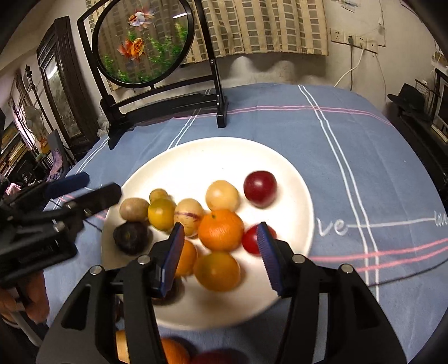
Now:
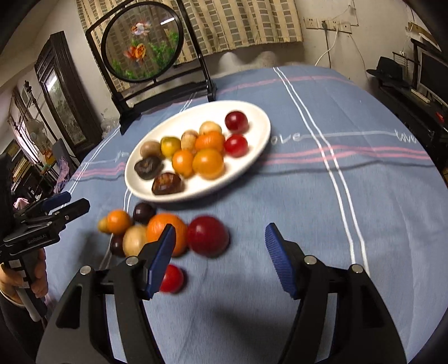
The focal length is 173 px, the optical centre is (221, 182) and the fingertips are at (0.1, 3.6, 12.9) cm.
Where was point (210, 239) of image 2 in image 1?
out of view
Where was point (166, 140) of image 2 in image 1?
[155, 204]
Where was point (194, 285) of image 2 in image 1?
out of view
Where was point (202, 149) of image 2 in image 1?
[210, 249]
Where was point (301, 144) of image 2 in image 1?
[345, 241]
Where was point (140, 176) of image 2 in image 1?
[121, 249]
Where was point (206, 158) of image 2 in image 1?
[218, 271]
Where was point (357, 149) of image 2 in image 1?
[402, 255]
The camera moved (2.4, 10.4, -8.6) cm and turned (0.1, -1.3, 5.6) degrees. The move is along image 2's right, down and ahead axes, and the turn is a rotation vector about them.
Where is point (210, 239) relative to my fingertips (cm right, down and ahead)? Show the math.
Same point in image 1: out of view, so can't triangulate
Depth by eye ~ 14.6 cm
Right of the camera ~ -1.0 cm
Down from the camera ~ 5.0 cm
Offset = (right, down, depth) - fingertips = (-1.0, 5.0, 14.6) - (0.1, 3.6, 12.9) = (-1.1, 1.4, 1.7) cm
Between the fingers? maybe
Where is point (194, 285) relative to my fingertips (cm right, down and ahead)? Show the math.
Same point in image 1: out of view, so can't triangulate
Depth by eye ~ 14.5 cm
Right of the camera ~ -2.7 cm
Down from the camera ~ 10.0 cm
Offset = (right, down, depth) - fingertips = (-2.7, 10.0, 14.5) - (0.1, 3.6, 12.9) = (-2.8, 6.4, 1.6) cm
Between the fingers? no
